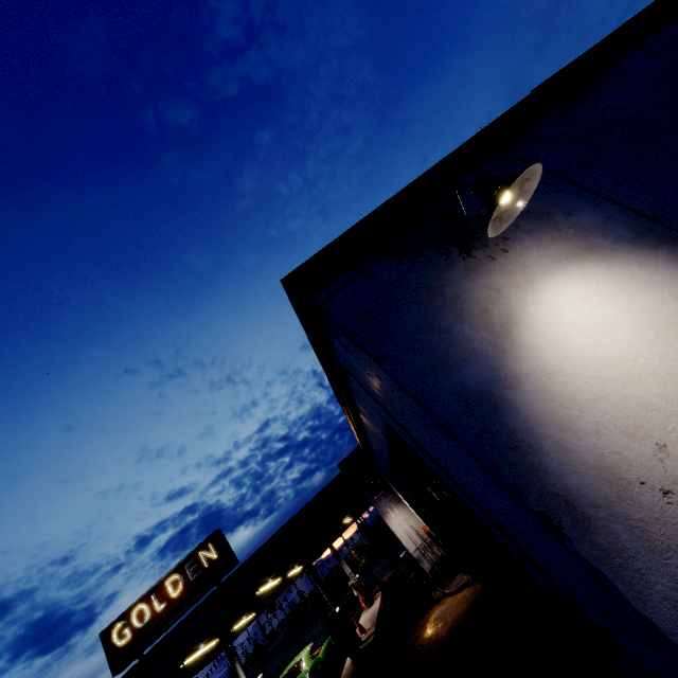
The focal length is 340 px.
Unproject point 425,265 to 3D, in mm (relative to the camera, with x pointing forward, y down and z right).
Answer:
(2562, -557, 653)

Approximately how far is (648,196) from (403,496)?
989cm

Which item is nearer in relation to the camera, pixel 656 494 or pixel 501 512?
pixel 656 494

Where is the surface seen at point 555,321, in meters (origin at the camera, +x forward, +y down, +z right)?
(2.21, -0.11, 1.41)

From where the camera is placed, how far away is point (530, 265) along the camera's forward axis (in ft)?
7.98

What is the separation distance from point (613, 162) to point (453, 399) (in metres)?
2.47

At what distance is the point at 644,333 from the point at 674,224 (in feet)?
3.24

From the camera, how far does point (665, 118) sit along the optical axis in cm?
291

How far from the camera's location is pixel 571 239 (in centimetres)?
248

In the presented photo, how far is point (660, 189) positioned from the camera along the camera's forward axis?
8.45 ft

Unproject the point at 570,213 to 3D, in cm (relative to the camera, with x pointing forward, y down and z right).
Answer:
(259, -96, 177)

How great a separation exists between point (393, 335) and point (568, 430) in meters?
1.14

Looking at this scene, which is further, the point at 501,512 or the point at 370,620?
the point at 370,620

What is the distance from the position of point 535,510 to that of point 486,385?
2.28 feet

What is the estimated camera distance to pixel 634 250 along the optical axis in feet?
7.77

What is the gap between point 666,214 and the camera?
97.0 inches

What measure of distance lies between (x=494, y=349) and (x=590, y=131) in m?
2.36

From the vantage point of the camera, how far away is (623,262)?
2338 mm

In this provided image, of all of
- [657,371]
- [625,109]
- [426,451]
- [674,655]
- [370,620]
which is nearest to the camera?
[674,655]

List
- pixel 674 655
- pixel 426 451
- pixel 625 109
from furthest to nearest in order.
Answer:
1. pixel 625 109
2. pixel 426 451
3. pixel 674 655

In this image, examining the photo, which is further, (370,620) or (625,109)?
(370,620)

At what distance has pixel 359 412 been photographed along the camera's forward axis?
15.8 feet

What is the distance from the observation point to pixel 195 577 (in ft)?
43.5
